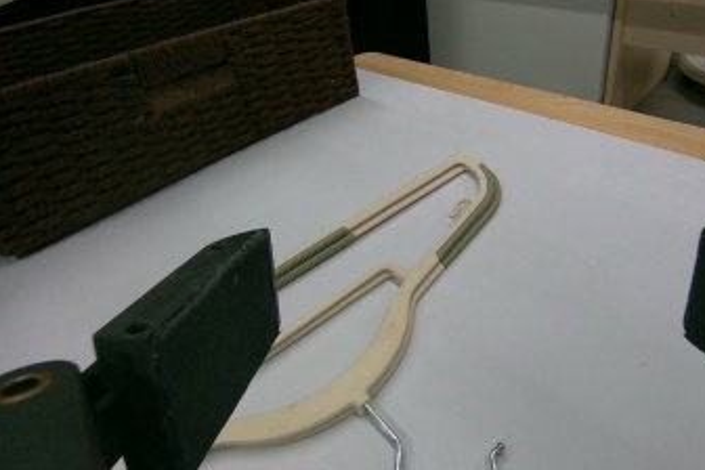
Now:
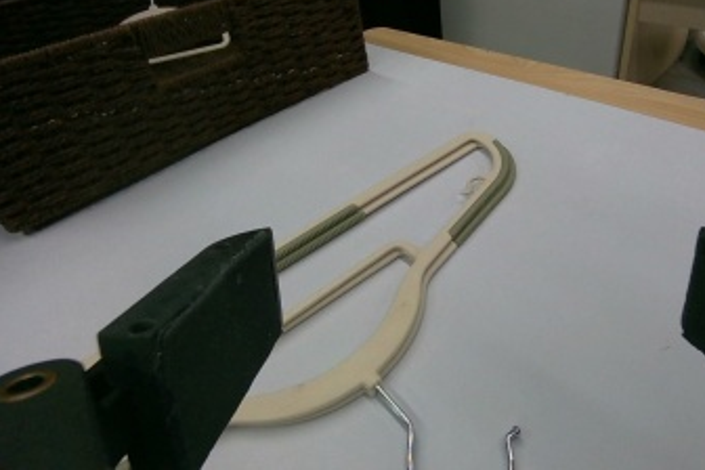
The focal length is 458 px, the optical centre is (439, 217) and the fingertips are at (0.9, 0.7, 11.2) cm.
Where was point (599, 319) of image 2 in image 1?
[583, 336]
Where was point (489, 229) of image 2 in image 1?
[476, 251]
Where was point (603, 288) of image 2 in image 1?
[587, 306]
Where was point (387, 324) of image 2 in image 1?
[376, 344]
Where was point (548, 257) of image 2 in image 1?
[533, 277]
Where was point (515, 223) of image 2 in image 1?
[500, 244]
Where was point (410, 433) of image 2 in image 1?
[398, 451]
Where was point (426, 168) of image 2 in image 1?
[415, 192]
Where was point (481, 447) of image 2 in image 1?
[466, 464]
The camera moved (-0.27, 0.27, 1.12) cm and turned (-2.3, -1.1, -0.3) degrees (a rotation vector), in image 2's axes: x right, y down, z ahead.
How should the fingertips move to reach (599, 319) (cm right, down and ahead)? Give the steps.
In image 1: (583, 336)
Lens distortion: small
With the camera's turn undone = (583, 336) rotated by (2.3, 1.1, 0.3) degrees = (591, 318)
Disparity in x = 591 - 599 = -8 px, too small to triangulate
Depth by eye ≈ 25.0 cm
Right of the camera = (x - centre x) · depth / focal length = (599 - 439) · 25.0 / 458 = 8.7 cm
Down from the camera = (y - centre y) · depth / focal length = (319 - 217) · 25.0 / 458 = 5.6 cm
Offset = (right, down, depth) - fingertips = (8.7, 5.6, 25.0) - (0.9, 0.7, 11.2) = (7.8, 4.9, 13.8) cm
Between the fingers? no
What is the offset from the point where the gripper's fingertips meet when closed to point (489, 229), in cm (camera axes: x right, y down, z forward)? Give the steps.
In image 1: (476, 251)
Lens distortion: small
With the camera's turn undone = (476, 251) rotated by (2.3, 1.1, 0.3) degrees = (485, 233)
Disparity in x = 485 - 489 = -4 px, too small to triangulate
Depth by eye ≈ 31.4 cm
Right of the camera = (x - centre x) · depth / focal length = (489 - 439) · 31.4 / 458 = 3.4 cm
Down from the camera = (y - centre y) · depth / focal length = (229 - 217) · 31.4 / 458 = 0.8 cm
Offset = (right, down, depth) - fingertips = (3.4, 0.8, 31.4) - (0.9, 0.7, 11.2) = (2.5, 0.1, 20.2) cm
Between the fingers? no
